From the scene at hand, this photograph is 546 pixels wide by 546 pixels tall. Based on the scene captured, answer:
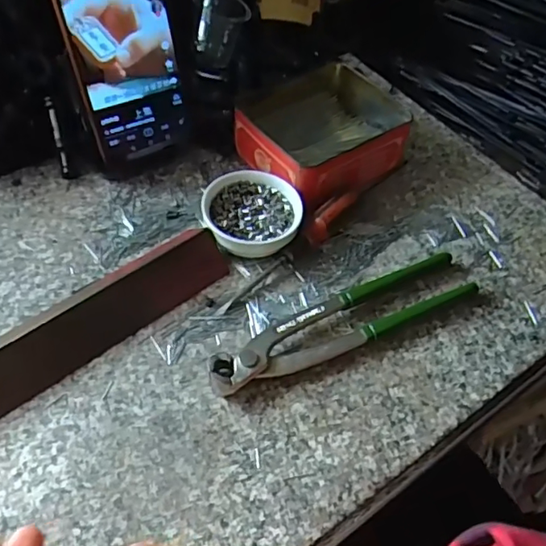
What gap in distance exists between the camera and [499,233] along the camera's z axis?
451 millimetres

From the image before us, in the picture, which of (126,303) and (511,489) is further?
(511,489)

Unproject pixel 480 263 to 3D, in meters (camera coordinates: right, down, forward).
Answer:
(0.160, -0.007, 0.429)

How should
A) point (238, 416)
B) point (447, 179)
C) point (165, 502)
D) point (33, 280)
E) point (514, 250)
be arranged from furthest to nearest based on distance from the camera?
point (447, 179) → point (514, 250) → point (33, 280) → point (238, 416) → point (165, 502)

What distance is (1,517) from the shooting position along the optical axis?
0.291 meters

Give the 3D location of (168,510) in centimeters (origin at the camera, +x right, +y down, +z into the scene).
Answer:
(-5.6, 12.8, 30.0)

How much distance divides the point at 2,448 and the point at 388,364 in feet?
0.778

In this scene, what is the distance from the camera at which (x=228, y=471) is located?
0.315 m

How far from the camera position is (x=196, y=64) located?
1.580 ft

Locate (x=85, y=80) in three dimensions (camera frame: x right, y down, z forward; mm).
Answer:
(-133, -137, 396)

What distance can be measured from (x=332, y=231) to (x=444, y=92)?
0.874 ft

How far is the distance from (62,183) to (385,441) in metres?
0.312

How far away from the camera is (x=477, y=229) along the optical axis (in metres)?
0.451

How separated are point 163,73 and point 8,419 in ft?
0.871

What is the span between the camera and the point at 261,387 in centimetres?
34.8

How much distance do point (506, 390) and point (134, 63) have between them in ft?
1.133

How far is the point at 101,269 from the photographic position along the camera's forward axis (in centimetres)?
39.5

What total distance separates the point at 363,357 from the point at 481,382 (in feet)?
0.256

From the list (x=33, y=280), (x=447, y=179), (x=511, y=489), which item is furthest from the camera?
(x=511, y=489)

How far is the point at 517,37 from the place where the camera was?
1.875 feet

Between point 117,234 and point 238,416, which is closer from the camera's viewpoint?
point 238,416

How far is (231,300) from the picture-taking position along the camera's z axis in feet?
1.263

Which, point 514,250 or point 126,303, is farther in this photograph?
point 514,250
